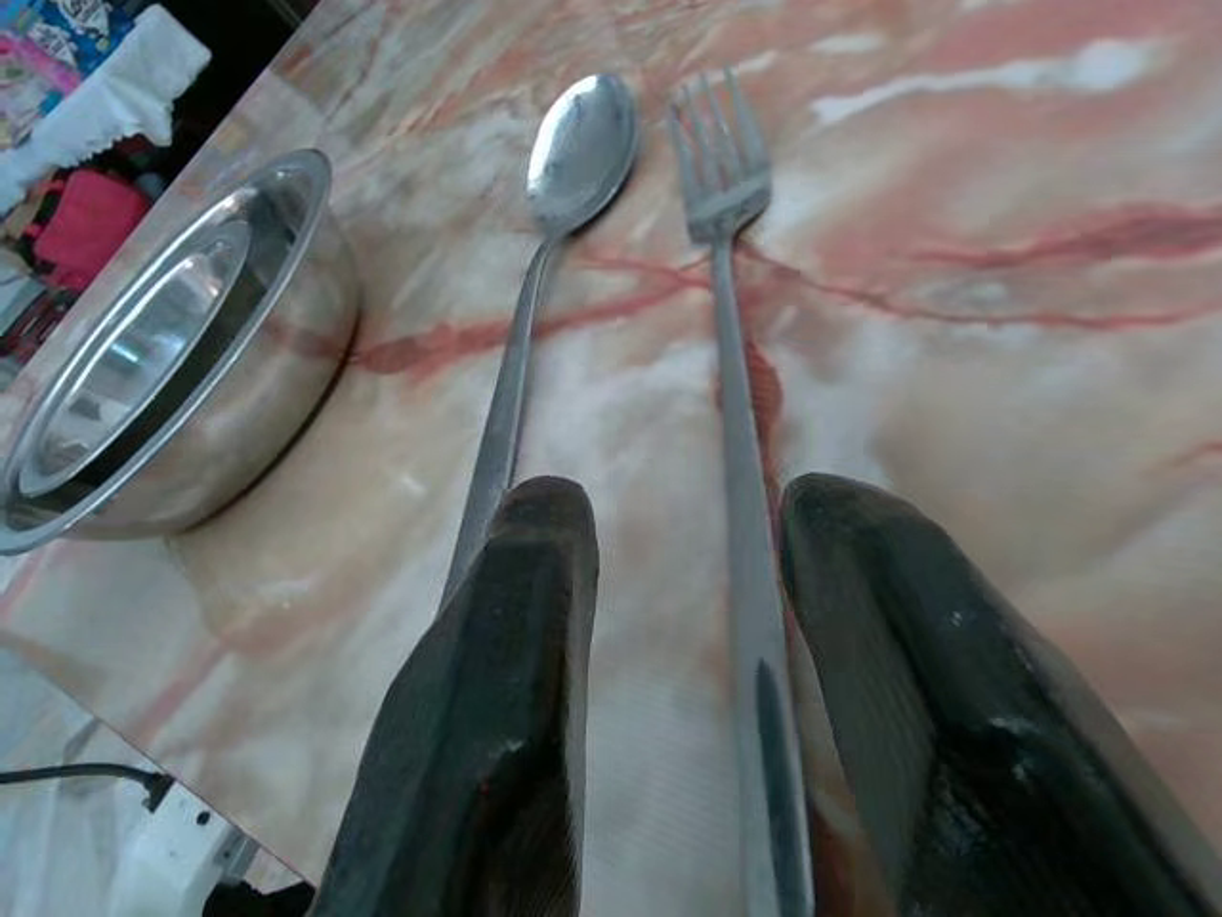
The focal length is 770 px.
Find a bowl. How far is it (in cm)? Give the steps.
Position in the image: (155, 459)
Opposite edges: (71, 533), (329, 214)
Span in the image = sqrt((329 - 71)^2 + (533 - 214)^2) = 410 px
True span: about 12.2 cm
Distance from the camera = focal length * true span / span in the image = 770 * 12.2 / 410 = 22.9 cm
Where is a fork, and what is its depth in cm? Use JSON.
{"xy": [722, 161], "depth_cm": 20.3}
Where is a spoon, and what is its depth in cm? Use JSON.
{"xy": [583, 153], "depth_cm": 22.5}
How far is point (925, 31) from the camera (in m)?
0.19
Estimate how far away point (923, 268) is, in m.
0.14
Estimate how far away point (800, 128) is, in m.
0.19
